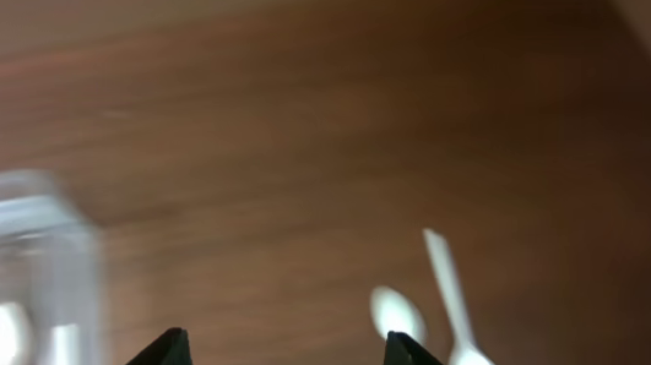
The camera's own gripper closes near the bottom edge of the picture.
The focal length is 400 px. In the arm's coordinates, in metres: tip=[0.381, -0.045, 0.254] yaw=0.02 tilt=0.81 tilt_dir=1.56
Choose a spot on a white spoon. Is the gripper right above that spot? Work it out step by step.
White spoon: pixel (396, 316)
Spot straight below the gripper: (276, 358)
Gap right in the image ≈ 0.105 m
Gap up in the image ≈ 0.035 m
Image right, in the arm's axes = (cos(yaw), sin(yaw)) = (cos(0.02), sin(0.02)) = (1.000, 0.020)
Image up, in the arm's axes = (-sin(yaw), cos(yaw)) = (-0.020, 1.000)
Move = gap right * image right + gap up * image up = 0.105 * (1.000, 0.020) + 0.035 * (-0.020, 1.000) = (0.104, 0.037) m
New position = tip + move = (0.381, -0.045) + (0.104, 0.037) = (0.485, -0.008) m
Length of the move = sqrt(0.104^2 + 0.037^2) = 0.110 m
Lined up (within 0.02 m)? 0.110 >= 0.02, so no
